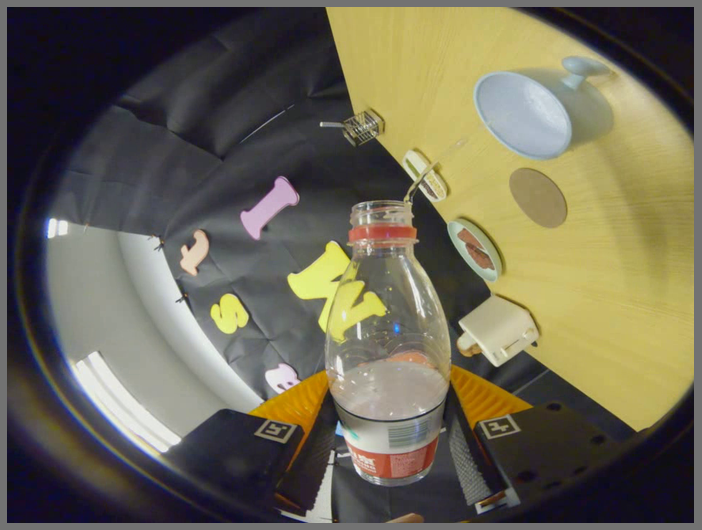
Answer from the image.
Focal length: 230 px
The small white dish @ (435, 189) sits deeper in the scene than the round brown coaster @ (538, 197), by 0.269 m.
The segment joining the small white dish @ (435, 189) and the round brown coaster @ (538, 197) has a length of 0.291 m.
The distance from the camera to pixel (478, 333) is 0.524 m.
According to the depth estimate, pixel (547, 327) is 0.381 m from the camera.
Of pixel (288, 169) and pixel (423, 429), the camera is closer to pixel (423, 429).
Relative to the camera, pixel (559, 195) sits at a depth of 0.178 m.
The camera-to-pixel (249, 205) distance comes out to 0.895 m.
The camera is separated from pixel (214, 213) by 0.905 m.
